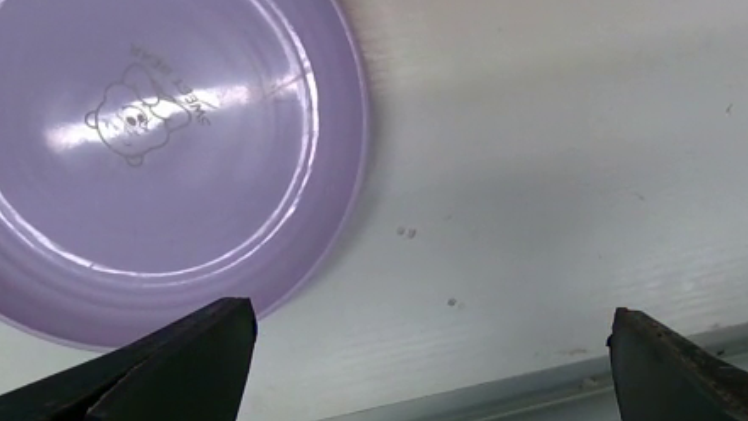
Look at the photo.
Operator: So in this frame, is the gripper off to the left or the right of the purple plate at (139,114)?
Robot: Right
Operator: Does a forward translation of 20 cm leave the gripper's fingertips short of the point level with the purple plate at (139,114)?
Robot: No
